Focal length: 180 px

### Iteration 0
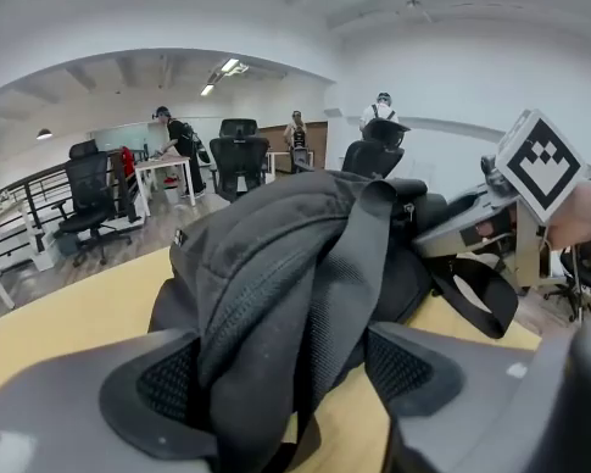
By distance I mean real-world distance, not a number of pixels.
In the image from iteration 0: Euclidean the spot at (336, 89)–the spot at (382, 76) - 94 cm.

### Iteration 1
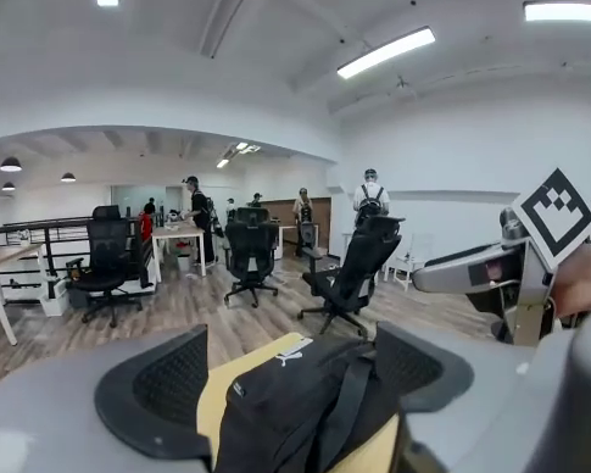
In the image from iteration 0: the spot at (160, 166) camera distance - 219 cm.
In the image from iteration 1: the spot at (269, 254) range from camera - 205 cm.
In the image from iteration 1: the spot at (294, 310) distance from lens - 201 cm.
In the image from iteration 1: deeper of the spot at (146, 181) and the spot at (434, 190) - The spot at (146, 181).
